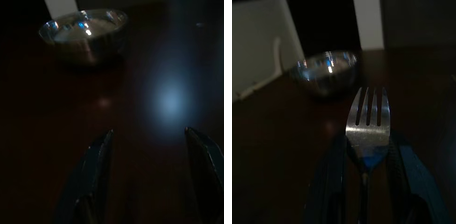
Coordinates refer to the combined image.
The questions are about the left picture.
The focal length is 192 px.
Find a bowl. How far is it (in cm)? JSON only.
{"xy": [83, 31], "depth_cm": 36.9}
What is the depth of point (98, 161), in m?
0.078
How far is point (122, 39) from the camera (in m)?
0.302
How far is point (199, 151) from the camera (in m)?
0.087
